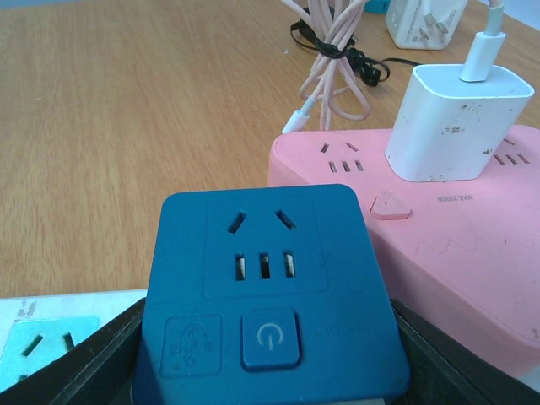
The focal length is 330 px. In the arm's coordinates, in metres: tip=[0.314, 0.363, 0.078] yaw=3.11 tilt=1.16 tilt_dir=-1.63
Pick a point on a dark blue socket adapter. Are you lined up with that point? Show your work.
Dark blue socket adapter: at (265, 288)
Going straight down, the gripper lands at: (269, 317)
Error right in the picture ≈ -0.002 m
Error up in the picture ≈ -0.001 m
Picture right, in the arm's axes = (cos(yaw), sin(yaw)) = (cos(3.11), sin(3.11)) = (-1.000, 0.032)
Picture up, in the arm's axes = (-sin(yaw), cos(yaw)) = (-0.032, -1.000)
Move = error right * picture right + error up * picture up = -0.002 * (-1.000, 0.032) + (-0.001) * (-0.032, -1.000) = (0.002, 0.001) m
Goal = tip + move = (0.314, 0.363) + (0.002, 0.001) = (0.316, 0.364) m
Distance to move = sqrt(0.002^2 + 0.001^2) = 0.002 m
Lined up (within 0.02 m)? 0.002 < 0.02, so yes
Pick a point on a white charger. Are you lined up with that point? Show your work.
White charger: at (455, 126)
Going straight down, the gripper lands at: (269, 317)
Error right in the picture ≈ 0.068 m
Error up in the picture ≈ 0.064 m
Picture right, in the arm's axes = (cos(yaw), sin(yaw)) = (cos(3.11), sin(3.11)) = (-1.000, 0.032)
Picture up, in the arm's axes = (-sin(yaw), cos(yaw)) = (-0.032, -1.000)
Move = error right * picture right + error up * picture up = 0.068 * (-1.000, 0.032) + 0.064 * (-0.032, -1.000) = (-0.070, -0.062) m
Goal = tip + move = (0.314, 0.363) + (-0.070, -0.062) = (0.244, 0.301) m
Distance to move = sqrt((-0.070)^2 + (-0.062)^2) = 0.094 m
Lined up (within 0.02 m)? 0.094 >= 0.02, so no
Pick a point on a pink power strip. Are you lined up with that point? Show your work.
Pink power strip: at (455, 253)
Going straight down, the gripper lands at: (269, 317)
Error right in the picture ≈ 0.069 m
Error up in the picture ≈ 0.027 m
Picture right, in the arm's axes = (cos(yaw), sin(yaw)) = (cos(3.11), sin(3.11)) = (-1.000, 0.032)
Picture up, in the arm's axes = (-sin(yaw), cos(yaw)) = (-0.032, -1.000)
Move = error right * picture right + error up * picture up = 0.069 * (-1.000, 0.032) + 0.027 * (-0.032, -1.000) = (-0.070, -0.025) m
Goal = tip + move = (0.314, 0.363) + (-0.070, -0.025) = (0.244, 0.338) m
Distance to move = sqrt((-0.070)^2 + (-0.025)^2) = 0.074 m
Lined up (within 0.02 m)? 0.074 >= 0.02, so no
